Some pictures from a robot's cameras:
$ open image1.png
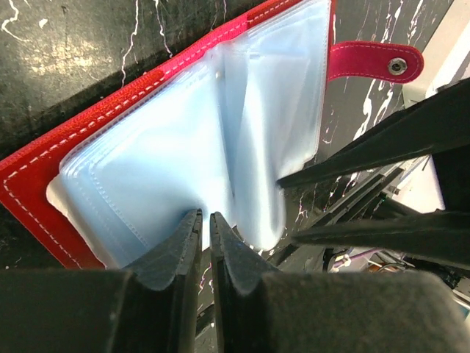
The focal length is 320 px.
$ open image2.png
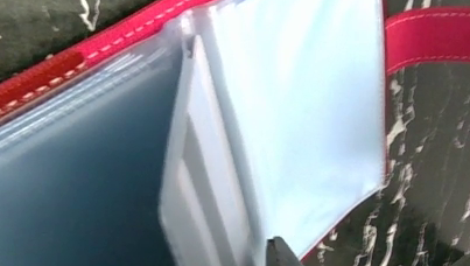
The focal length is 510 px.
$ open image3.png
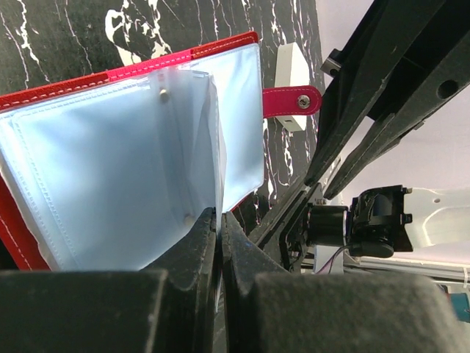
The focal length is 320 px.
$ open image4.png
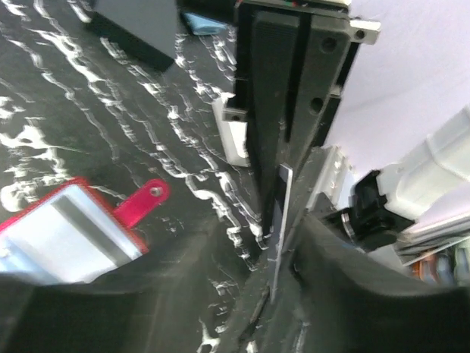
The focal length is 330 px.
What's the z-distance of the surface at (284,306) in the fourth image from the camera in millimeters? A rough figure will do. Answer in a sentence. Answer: It's roughly 398 mm from the lens.
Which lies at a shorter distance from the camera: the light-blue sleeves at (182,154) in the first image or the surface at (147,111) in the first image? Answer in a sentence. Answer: The surface at (147,111) in the first image is nearer.
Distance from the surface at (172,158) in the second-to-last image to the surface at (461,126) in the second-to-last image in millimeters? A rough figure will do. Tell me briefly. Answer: Estimated: 648 mm.
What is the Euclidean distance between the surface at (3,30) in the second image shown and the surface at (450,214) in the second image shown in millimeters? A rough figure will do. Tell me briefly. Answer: 271 mm or so.
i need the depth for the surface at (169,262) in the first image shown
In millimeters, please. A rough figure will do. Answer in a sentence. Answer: It's roughly 83 mm from the lens.
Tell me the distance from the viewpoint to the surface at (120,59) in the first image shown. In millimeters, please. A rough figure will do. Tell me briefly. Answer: Looks like 93 mm.
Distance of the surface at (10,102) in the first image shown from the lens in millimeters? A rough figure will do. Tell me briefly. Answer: Close to 75 mm.
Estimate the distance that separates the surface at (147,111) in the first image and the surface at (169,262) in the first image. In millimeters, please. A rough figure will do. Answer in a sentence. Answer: That's roughly 46 mm.
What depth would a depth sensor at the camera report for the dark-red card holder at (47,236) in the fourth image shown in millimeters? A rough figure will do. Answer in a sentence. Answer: I'd say 246 mm.
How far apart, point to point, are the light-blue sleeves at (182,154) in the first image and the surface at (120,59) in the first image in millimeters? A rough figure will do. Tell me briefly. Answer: Just about 40 mm.
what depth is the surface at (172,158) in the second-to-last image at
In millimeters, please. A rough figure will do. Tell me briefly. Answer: 149 mm from the camera.
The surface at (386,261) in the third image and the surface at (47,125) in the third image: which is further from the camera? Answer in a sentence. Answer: The surface at (386,261) in the third image is further away.
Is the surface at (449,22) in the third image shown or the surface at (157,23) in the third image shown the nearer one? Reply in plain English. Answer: Should be the surface at (449,22) in the third image shown.
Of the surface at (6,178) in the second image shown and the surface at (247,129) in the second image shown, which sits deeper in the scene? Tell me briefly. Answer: Farther: the surface at (247,129) in the second image shown
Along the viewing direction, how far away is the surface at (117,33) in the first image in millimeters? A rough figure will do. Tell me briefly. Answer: Depth: 88 mm.
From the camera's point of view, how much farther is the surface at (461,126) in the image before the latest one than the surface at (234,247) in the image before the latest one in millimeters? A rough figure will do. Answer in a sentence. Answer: I'd say 509 mm.
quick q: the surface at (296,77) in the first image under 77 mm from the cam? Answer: no
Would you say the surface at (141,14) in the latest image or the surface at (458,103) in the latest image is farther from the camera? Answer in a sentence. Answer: I think the surface at (458,103) in the latest image.
